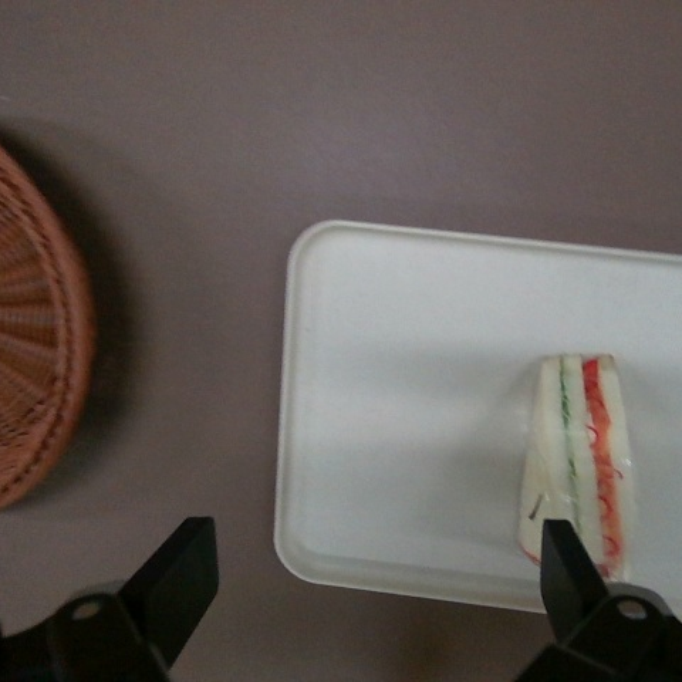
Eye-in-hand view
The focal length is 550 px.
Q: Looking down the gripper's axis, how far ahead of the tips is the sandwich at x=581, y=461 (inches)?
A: 6.4
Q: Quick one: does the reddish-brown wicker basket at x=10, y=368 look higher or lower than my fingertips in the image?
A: higher
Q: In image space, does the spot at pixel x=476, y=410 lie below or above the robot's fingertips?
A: above
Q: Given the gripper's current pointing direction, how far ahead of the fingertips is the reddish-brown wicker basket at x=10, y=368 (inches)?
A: 9.1
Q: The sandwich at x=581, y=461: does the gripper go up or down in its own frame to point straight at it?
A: down
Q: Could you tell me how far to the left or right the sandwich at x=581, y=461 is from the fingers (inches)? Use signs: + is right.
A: 4.2
